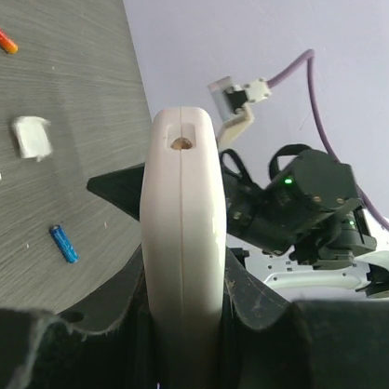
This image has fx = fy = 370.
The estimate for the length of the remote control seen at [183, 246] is 69 mm.
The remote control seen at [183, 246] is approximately 16 mm in width.
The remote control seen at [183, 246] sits 71 mm from the camera.
